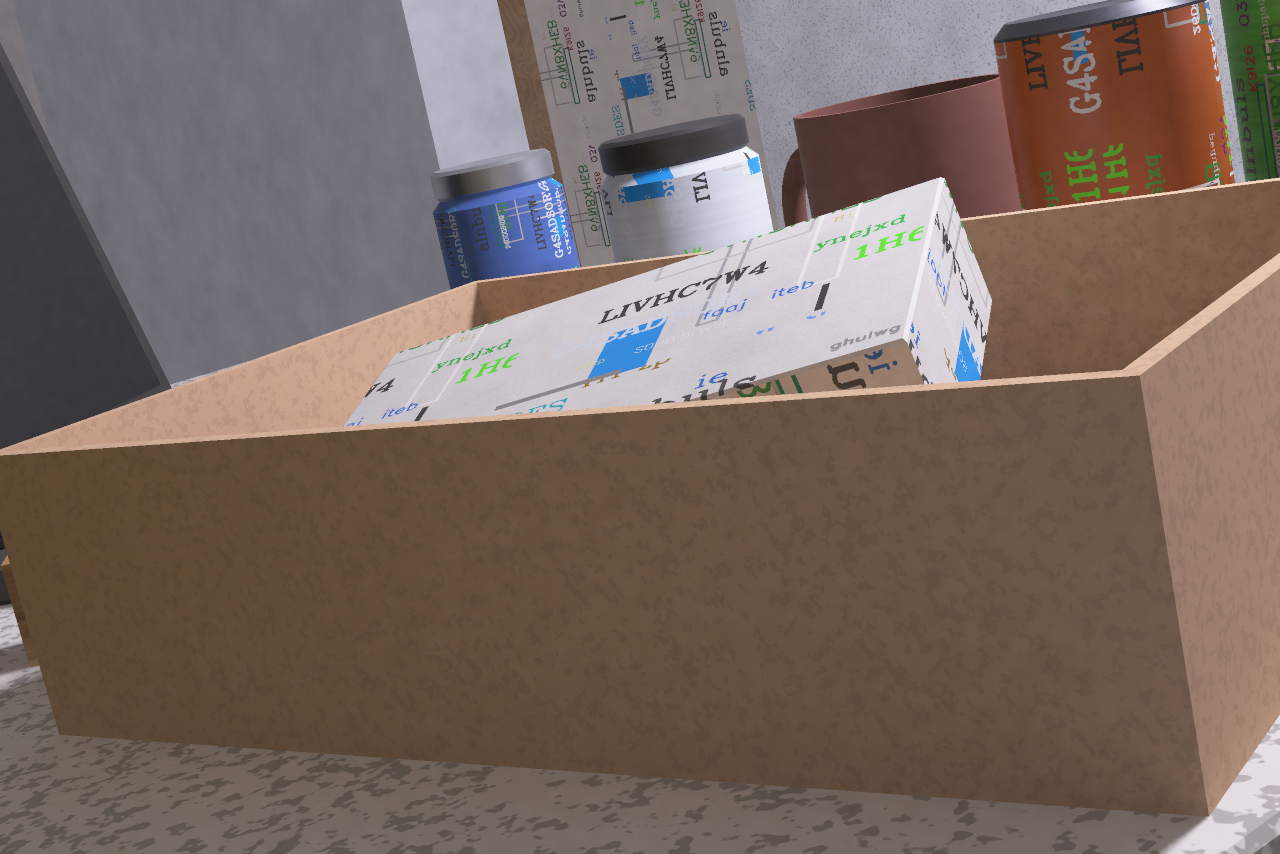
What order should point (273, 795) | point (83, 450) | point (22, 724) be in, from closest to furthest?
point (273, 795) → point (83, 450) → point (22, 724)

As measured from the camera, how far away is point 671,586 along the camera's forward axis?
35.4 centimetres

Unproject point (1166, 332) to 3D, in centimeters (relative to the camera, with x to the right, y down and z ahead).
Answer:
(13.9, -2.5, 49.0)

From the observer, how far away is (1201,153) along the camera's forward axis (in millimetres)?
564

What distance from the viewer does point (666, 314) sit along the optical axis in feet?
1.477

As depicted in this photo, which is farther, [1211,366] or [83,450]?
[83,450]

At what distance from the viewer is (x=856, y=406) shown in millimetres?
320

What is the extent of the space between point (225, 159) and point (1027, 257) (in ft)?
5.226

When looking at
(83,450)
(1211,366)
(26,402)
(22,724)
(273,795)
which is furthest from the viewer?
(26,402)

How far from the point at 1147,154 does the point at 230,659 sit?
1.015ft

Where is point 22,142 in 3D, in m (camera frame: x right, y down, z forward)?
(-0.309, -0.142, 0.932)

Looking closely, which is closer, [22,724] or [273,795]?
[273,795]

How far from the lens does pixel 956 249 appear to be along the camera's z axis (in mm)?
444

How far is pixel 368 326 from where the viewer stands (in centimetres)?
57.4

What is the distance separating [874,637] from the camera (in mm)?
332

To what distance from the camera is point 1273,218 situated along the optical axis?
46.7cm

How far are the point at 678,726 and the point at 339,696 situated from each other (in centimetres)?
9.1

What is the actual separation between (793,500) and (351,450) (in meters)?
0.106

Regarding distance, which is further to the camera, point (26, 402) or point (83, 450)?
point (26, 402)

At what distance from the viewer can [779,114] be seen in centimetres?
139.9

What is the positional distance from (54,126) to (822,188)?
1.824 m

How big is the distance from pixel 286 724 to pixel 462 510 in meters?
0.085

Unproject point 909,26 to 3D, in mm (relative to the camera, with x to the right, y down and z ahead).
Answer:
(184, -274, 1275)
